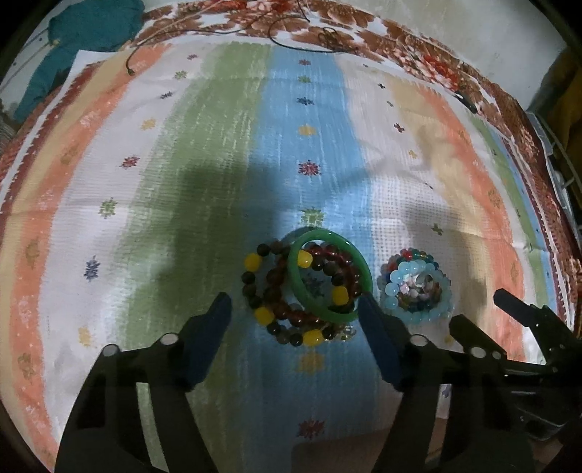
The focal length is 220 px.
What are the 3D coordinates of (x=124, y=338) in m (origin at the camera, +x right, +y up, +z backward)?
(-0.127, -0.073, -0.119)

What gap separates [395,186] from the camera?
21.3 cm

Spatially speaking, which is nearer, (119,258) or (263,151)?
(119,258)

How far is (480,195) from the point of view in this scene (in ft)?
0.834

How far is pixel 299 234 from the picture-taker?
179mm

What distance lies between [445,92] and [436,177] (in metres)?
0.421

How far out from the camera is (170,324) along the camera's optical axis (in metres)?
0.133

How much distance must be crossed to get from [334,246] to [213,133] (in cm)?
16.6

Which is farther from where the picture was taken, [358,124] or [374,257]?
[358,124]

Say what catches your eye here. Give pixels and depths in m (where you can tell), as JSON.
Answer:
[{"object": "striped cloth", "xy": [218, 145], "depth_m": 0.200}, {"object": "red-brown bead bracelet", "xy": [287, 313]}, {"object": "green bangle", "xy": [294, 271]}]

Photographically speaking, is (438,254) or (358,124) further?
(358,124)

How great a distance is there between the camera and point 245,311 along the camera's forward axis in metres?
0.151

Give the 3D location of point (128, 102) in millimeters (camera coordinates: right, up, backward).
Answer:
(-233, 192, -202)

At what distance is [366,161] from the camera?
8.73 inches

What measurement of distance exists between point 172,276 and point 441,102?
0.587 metres

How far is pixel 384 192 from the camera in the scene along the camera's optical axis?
0.682 ft

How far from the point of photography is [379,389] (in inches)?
5.70

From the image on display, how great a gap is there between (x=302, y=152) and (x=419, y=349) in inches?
7.77
